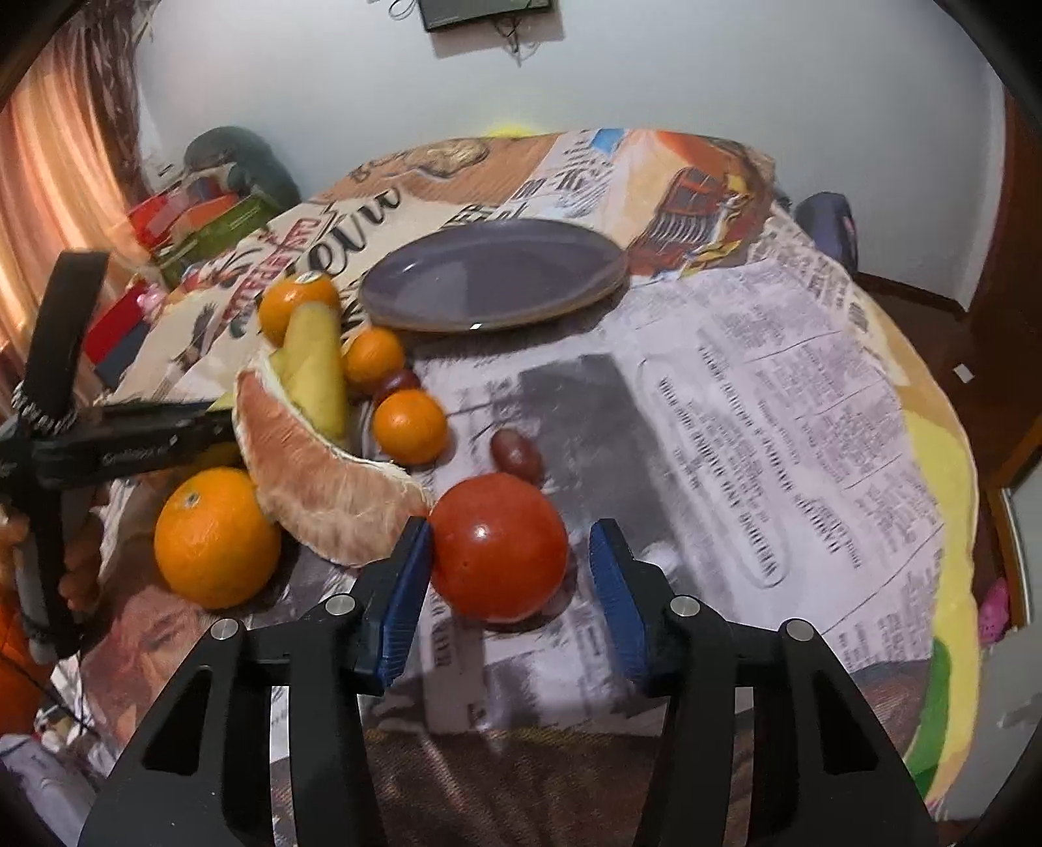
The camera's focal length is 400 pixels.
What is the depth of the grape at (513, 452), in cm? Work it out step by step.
Physical size ≈ 2.6 cm
Edges: (489, 442), (545, 467)
Size in pixels = √((545 - 489)² + (467 - 442)²) = 61 px
Distance = focal length · physical size / size in pixels = 400 · 2.6 / 61 = 17.0 cm
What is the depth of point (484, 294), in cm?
26.4
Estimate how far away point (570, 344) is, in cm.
21.8
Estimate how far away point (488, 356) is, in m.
0.22
